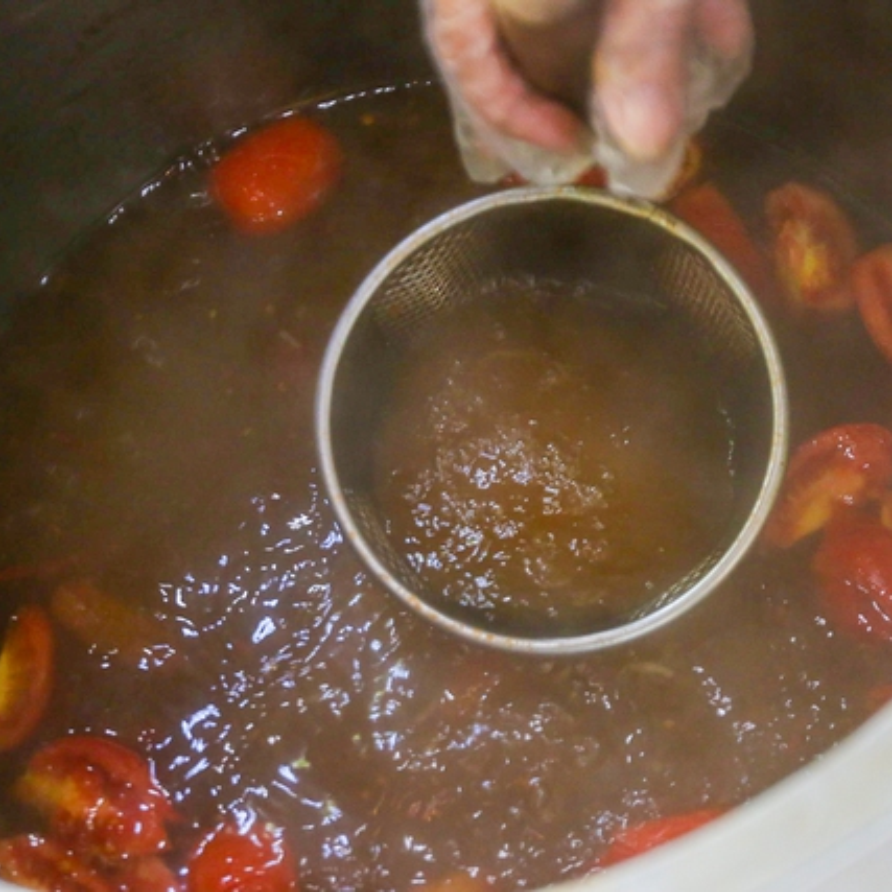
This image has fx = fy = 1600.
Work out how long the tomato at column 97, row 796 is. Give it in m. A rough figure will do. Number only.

0.05

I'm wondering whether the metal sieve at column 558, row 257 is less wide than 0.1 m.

No.

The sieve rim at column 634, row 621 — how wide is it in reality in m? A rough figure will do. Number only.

0.15

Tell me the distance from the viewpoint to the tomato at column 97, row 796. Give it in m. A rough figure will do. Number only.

0.51

